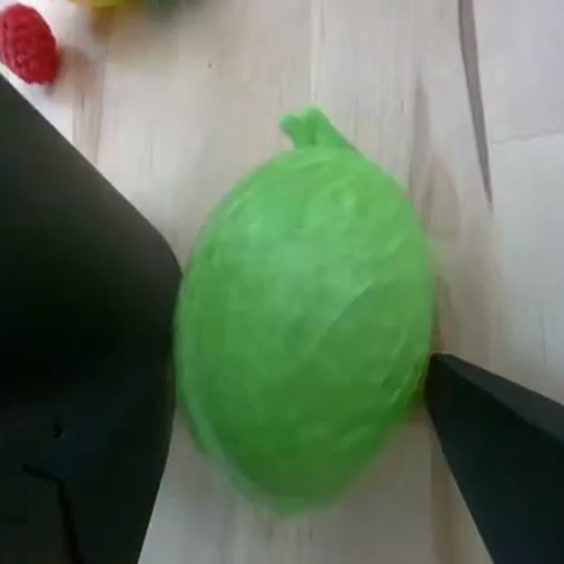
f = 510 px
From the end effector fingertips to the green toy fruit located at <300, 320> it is 0.021 m.
